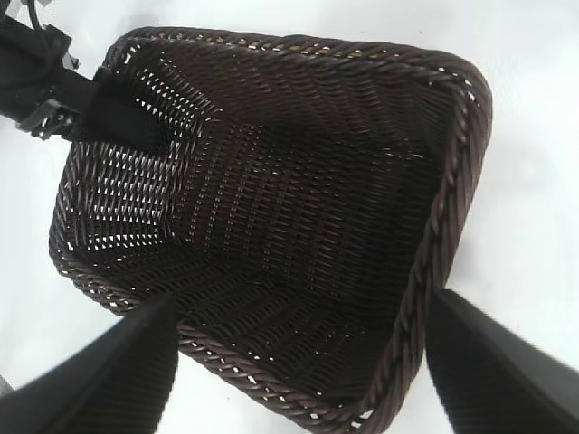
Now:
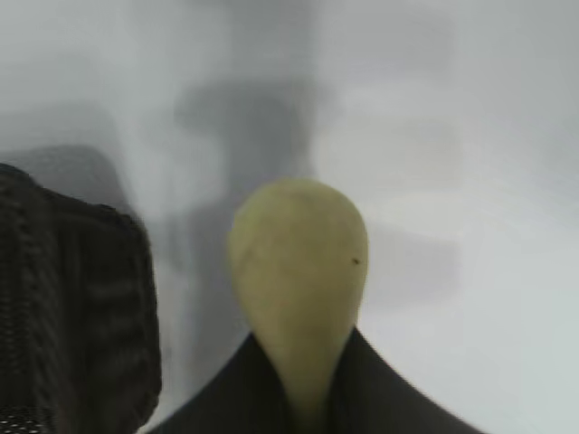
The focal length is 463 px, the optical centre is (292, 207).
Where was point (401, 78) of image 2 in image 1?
out of view
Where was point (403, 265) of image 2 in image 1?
out of view
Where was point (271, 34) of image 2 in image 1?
out of view
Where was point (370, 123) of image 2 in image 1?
out of view
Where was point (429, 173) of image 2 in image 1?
out of view
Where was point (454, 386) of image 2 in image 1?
out of view
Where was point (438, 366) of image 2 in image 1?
out of view
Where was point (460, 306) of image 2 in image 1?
out of view
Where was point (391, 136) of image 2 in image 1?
out of view
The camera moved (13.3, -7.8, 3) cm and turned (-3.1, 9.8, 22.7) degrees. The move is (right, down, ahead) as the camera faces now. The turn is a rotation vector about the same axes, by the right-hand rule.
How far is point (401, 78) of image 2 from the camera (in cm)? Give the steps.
In image 1: out of view, so can't triangulate
Estimated depth ≈ 25.8 cm
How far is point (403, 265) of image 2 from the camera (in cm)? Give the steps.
In image 1: out of view, so can't triangulate
Estimated depth ≈ 25.3 cm
